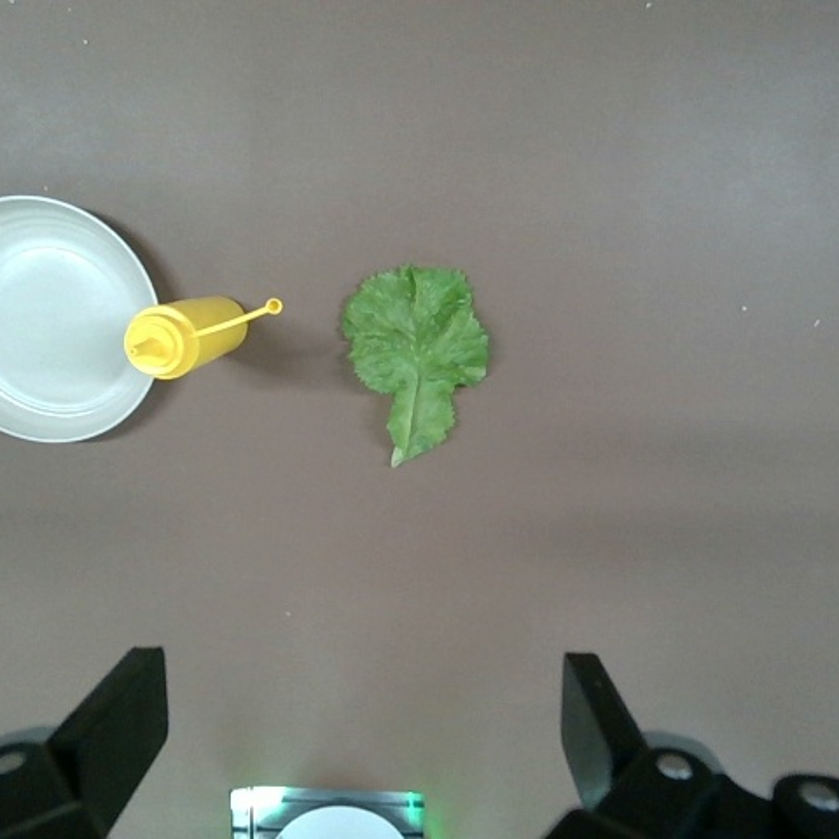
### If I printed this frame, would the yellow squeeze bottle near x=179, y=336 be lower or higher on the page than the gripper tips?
Higher

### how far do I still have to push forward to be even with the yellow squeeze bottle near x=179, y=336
27.0 centimetres

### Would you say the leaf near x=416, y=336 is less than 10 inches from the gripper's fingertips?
No

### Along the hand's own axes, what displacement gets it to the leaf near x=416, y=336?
1.6 centimetres right; 8.4 centimetres up; 40.4 centimetres forward

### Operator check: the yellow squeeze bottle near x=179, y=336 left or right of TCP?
Left

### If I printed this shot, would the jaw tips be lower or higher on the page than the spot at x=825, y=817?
Higher

